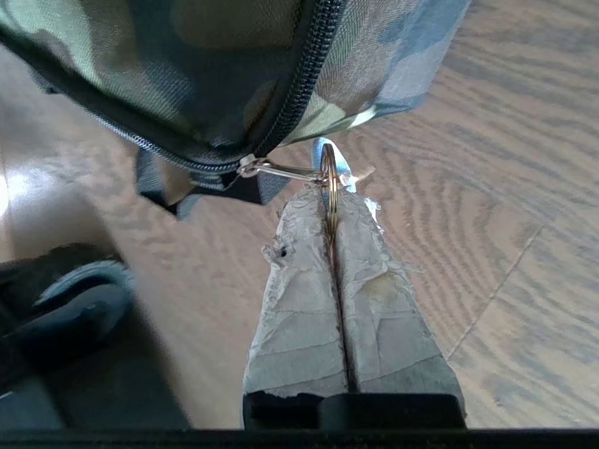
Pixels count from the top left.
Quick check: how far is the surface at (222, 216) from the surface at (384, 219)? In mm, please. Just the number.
175
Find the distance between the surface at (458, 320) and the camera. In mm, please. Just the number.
297
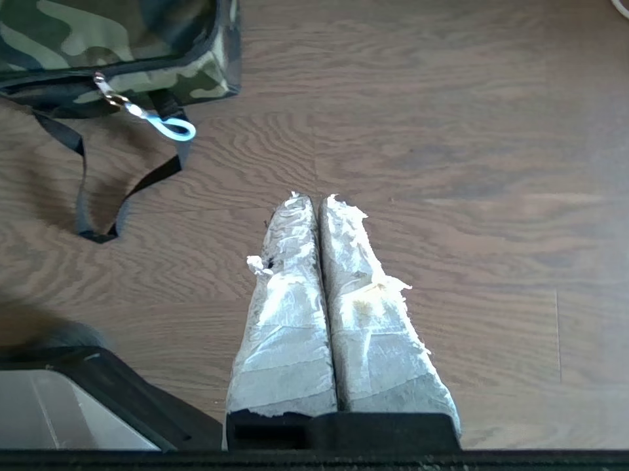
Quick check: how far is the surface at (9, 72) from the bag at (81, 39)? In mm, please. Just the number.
92
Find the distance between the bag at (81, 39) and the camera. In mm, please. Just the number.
428
